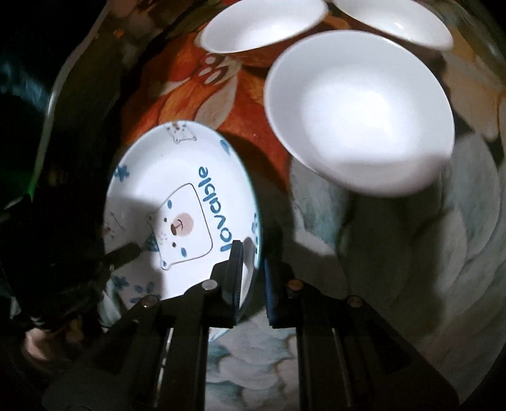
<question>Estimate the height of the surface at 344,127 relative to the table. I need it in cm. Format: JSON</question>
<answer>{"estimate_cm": 1.6}</answer>
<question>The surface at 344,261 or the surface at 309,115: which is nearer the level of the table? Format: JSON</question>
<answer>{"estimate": "surface at 344,261"}</answer>
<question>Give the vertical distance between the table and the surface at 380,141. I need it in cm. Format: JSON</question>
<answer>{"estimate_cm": 1.8}</answer>
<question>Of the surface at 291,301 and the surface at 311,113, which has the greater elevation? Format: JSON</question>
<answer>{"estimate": "surface at 291,301"}</answer>
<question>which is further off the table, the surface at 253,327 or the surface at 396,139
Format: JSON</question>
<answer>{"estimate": "surface at 396,139"}</answer>
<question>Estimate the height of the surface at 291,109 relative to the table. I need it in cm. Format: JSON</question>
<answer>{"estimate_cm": 3.4}</answer>
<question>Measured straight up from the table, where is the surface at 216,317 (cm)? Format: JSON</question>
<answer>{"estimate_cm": 7.3}</answer>
